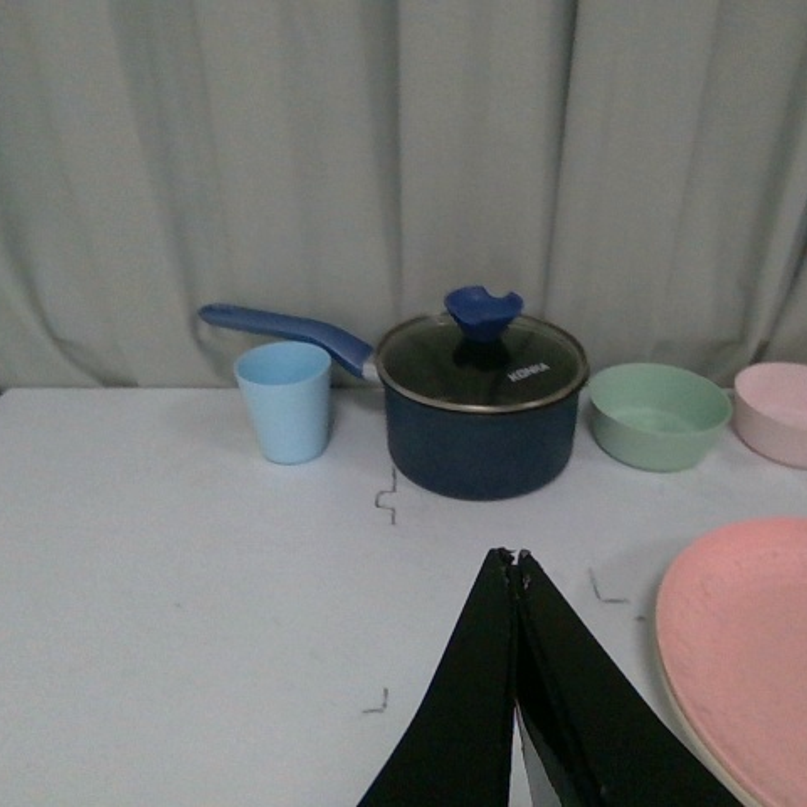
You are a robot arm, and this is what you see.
(1) After spinning the image half a turn, is the green bowl near <661, 416> on the right-hand side?
Solution: no
(2) If the image were mistakenly rotated a full 360 degrees, which side of centre would the green bowl near <661, 416> land on, right or left?
Solution: right
